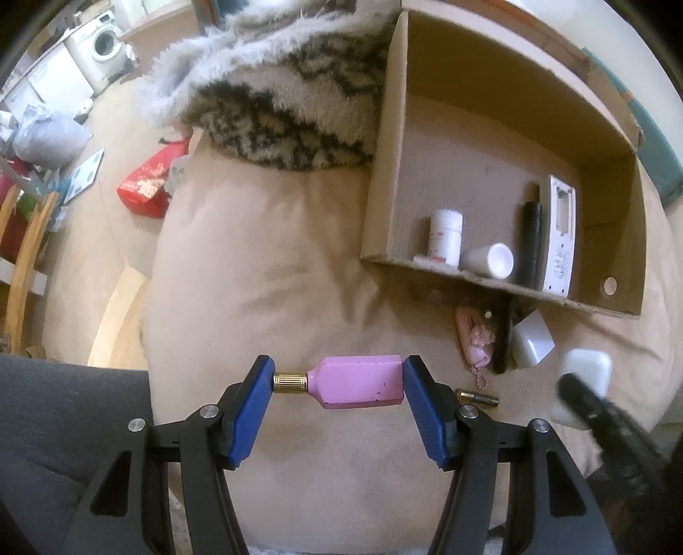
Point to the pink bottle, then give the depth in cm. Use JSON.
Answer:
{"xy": [361, 381], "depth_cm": 11.1}

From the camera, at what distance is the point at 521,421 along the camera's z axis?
0.174m

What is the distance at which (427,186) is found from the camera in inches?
8.04

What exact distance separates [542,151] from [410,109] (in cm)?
16.4

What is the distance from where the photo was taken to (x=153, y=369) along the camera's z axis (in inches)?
6.60

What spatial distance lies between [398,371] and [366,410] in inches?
3.02

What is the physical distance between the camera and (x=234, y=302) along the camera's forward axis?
185 mm

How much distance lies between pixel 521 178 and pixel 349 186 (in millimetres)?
180

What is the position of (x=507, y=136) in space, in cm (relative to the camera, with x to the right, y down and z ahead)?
(17.7, -16.1, 19.9)

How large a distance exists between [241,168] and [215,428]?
0.736 ft

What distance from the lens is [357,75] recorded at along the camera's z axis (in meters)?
0.164

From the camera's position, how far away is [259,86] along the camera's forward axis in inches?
6.21

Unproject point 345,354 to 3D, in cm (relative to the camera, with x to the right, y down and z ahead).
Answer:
(0.5, 4.5, 18.1)

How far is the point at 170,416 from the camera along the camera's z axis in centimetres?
15.9

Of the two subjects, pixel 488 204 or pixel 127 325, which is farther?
pixel 127 325

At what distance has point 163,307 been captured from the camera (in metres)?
0.182

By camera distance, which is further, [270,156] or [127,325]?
[127,325]

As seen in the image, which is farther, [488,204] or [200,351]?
[488,204]
